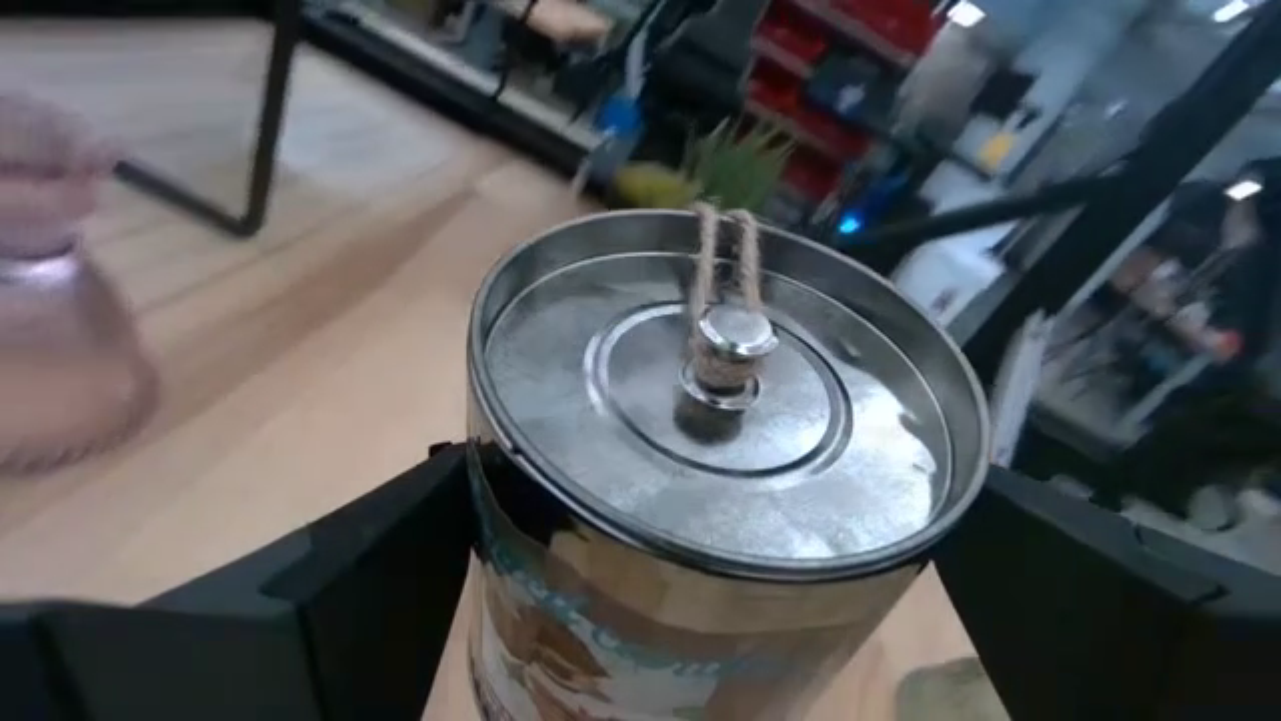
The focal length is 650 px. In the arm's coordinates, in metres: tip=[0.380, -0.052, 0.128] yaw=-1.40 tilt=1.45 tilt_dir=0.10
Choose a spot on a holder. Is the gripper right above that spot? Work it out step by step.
Holder: pixel (731, 371)
Spot straight below the gripper: (705, 479)
Error right in the image ~ -0.012 m (measured in the arm's xy plane; from this camera angle, the point appears right of the landing spot)
Error up in the image ~ -0.011 m (measured in the arm's xy plane; from this camera angle, the point appears above the landing spot)
Image right, in the arm's axes = (cos(yaw), sin(yaw)) = (cos(-1.40), sin(-1.40)) = (0.170, -0.985)
Image up, in the arm's axes = (-sin(yaw), cos(yaw)) = (0.985, 0.170)
Move = error right * image right + error up * image up = -0.012 * (0.170, -0.985) + (-0.011) * (0.985, 0.170) = (-0.013, 0.010) m
Goal = tip + move = (0.380, -0.052) + (-0.013, 0.010) = (0.367, -0.042) m
Distance to move = sqrt((-0.013)**2 + 0.010**2) = 0.016 m
Lined up (within 0.02 m)? 0.016 < 0.02, so yes
